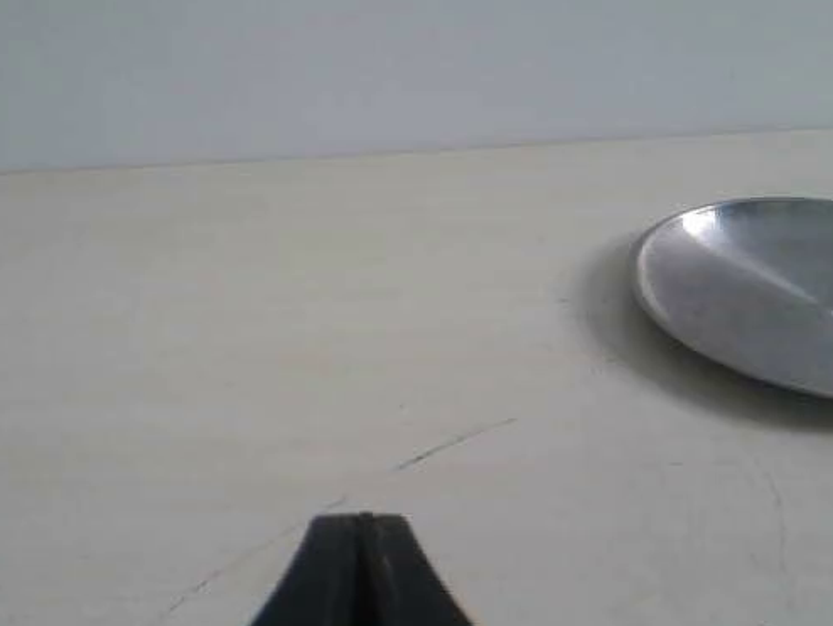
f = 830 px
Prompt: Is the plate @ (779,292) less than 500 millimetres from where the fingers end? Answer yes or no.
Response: yes

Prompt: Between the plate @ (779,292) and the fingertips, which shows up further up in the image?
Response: the plate @ (779,292)

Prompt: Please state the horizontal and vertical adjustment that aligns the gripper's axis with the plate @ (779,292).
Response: right by 233 millimetres, then down by 59 millimetres

